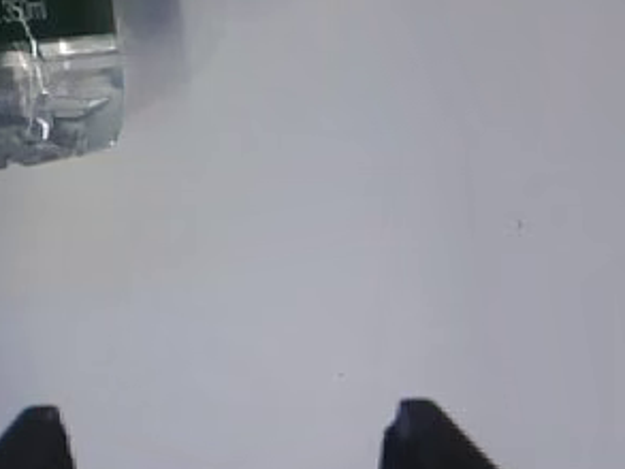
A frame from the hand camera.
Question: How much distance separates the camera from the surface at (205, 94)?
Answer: approximately 29.8 centimeters

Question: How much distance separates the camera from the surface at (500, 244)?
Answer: approximately 31.6 centimeters

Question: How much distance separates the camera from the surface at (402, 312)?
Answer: approximately 31.6 centimeters

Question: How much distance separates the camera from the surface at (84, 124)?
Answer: approximately 24.8 centimeters

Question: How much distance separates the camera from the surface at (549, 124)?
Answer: approximately 31.1 centimeters

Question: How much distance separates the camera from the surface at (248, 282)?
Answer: approximately 30.9 centimeters

